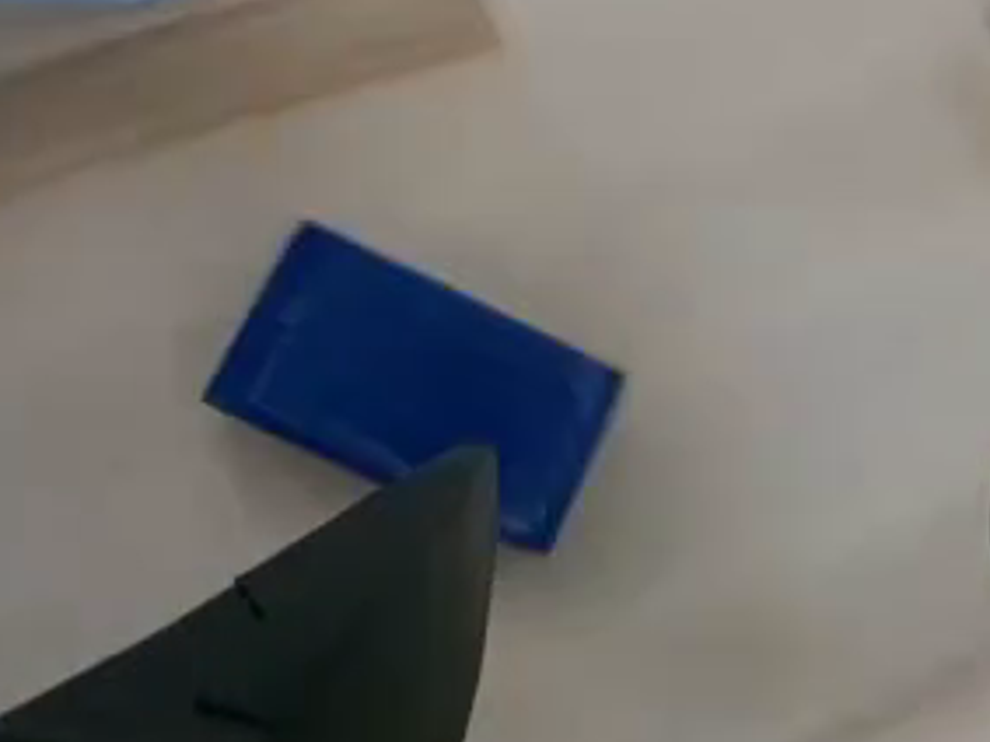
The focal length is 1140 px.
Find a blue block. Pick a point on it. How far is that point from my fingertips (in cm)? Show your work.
Where the fingertips would meet: pixel (755, 486), depth ≈ 11.0 cm
Blue block: pixel (414, 386), depth ≈ 18.2 cm
Ahead = object depth - fingertip depth = 18.2 - 11.0 = 7.2 cm
Right of the fingertips ≈ -4.8 cm
Down from the fingertips ≈ -0.3 cm
Total distance = √(ahead² + right² + down²) = √(7.2² + (-4.8)² + (-0.3)²) = 8.7 cm
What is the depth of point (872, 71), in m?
0.22
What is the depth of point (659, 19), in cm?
21.3
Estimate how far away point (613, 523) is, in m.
0.20
